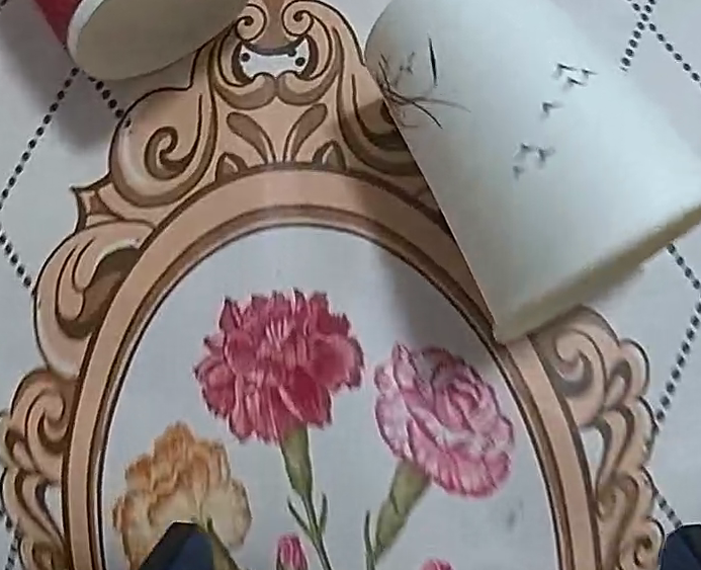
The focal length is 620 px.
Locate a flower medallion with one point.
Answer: [330, 444]
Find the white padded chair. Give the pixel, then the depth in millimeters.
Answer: I can't find the white padded chair in this picture.
